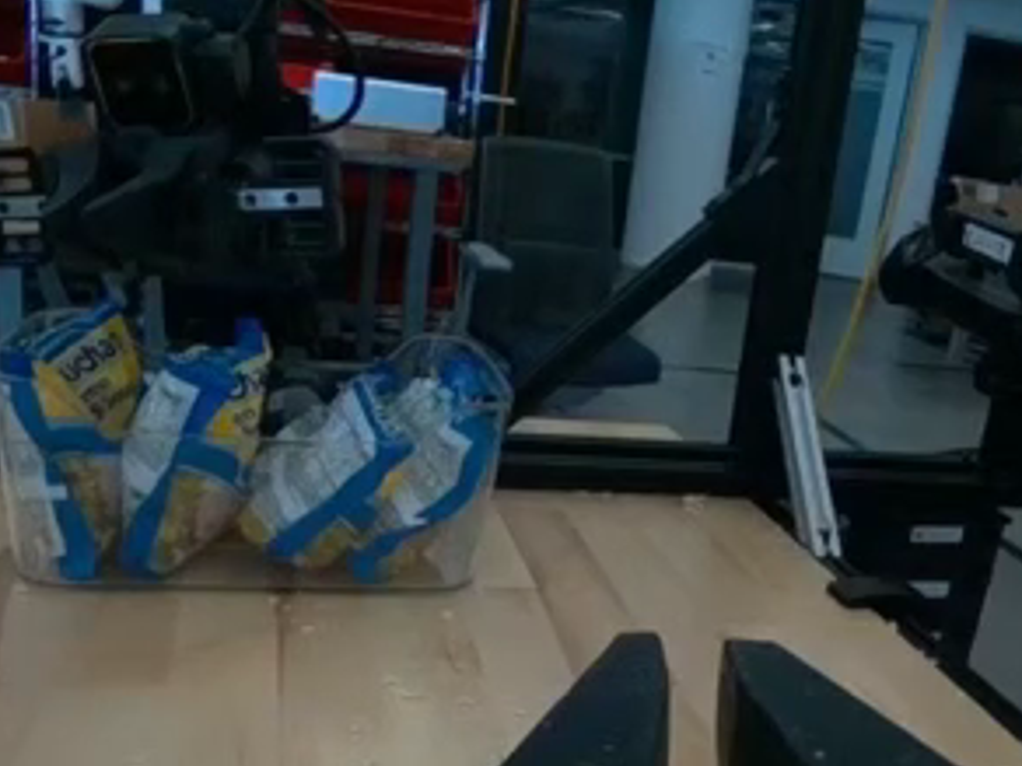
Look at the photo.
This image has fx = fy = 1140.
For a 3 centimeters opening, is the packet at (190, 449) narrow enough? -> no
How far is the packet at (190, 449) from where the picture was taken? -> 54.0 centimeters
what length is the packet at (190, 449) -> 11.3 centimeters
